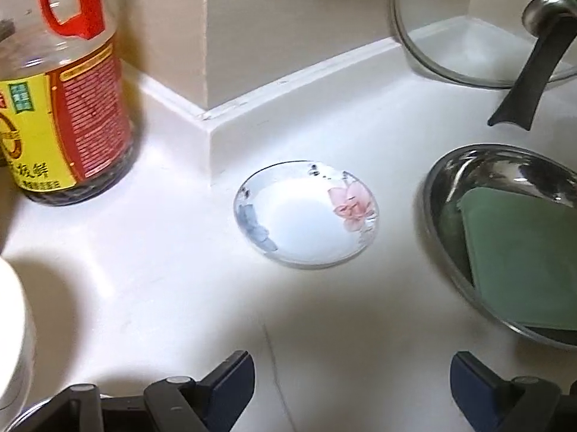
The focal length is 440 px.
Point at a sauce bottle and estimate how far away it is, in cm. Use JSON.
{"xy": [54, 53], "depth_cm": 21.3}
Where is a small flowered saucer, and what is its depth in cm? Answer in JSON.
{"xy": [305, 213], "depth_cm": 33.3}
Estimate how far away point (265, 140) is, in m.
0.358
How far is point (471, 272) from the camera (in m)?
0.304
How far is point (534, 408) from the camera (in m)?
0.084
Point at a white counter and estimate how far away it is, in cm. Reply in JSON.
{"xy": [138, 303], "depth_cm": 26.0}
